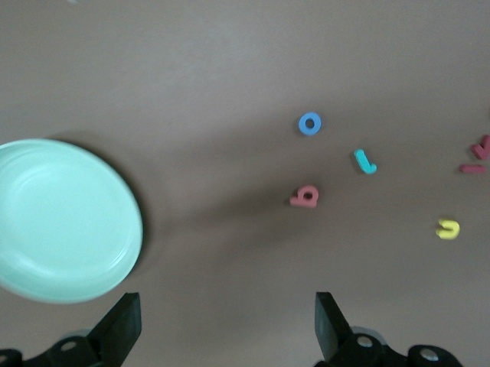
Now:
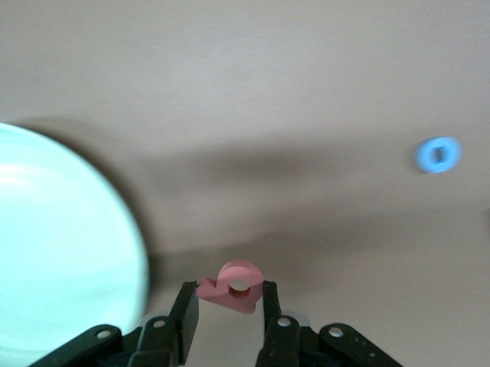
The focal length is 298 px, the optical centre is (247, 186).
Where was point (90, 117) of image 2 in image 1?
[91, 129]
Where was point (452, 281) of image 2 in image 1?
[336, 201]
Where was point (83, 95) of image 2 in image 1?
[84, 116]
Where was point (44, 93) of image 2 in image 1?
[60, 118]
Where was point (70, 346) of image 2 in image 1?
on the gripper
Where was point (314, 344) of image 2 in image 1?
on the gripper
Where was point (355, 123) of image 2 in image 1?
[256, 110]
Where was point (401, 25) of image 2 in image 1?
[272, 46]
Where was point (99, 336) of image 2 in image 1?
on the gripper
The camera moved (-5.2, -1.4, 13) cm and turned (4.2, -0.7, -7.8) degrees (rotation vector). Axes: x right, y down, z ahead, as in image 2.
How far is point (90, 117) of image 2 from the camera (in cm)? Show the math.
Match in image 1: (91, 129)
Lens distortion: small
Without the rotation = (91, 129) rotated by (-4.2, 0.7, 7.8) degrees = (105, 132)
Parallax in x = 105 - 90 = 15 px
Pixels from centre = 105 - 247 = -142 px
Depth = (focal length * move right - pixels from centre * move ahead) / parallax = (298 * (-5.2) - (-142) * 13) / 15 = (-1549.6 - (-1846)) / 15 = 296.4 / 15 = 19.8 cm
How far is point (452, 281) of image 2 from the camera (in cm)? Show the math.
Match in image 1: (336, 201)
Lens distortion: small
Without the rotation = (336, 201) rotated by (-4.2, 0.7, 7.8) degrees = (336, 235)
Parallax in x = 336 - 452 = -116 px
Pixels from centre = 336 - 247 = 89 px
Depth = (focal length * move right - pixels from centre * move ahead) / parallax = (298 * (-5.2) - 89 * 13) / (-116) = (-1549.6 - 1157) / (-116) = -2706.6 / (-116) = 23.3 cm
